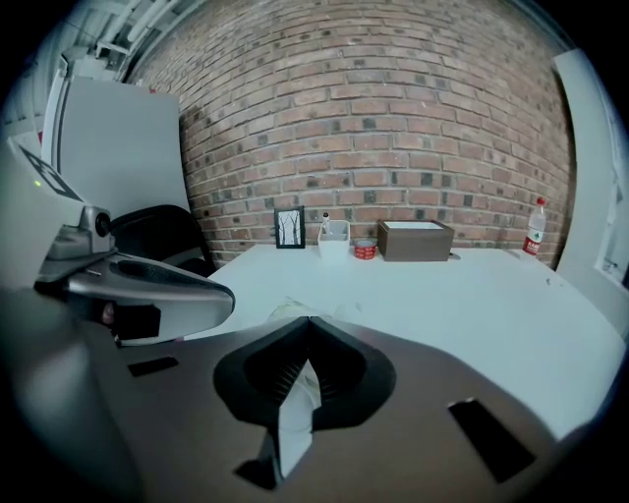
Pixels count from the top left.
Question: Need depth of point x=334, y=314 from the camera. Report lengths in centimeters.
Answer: The camera is 24.9 cm from point x=334, y=314.

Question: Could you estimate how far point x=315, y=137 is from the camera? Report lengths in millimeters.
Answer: The depth is 416 mm.

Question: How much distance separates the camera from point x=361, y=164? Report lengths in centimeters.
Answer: Maybe 42.2 cm.

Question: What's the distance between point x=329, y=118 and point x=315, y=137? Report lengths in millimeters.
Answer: My estimate is 76 mm.

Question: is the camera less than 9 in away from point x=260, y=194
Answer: no

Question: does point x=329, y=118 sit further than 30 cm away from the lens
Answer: yes

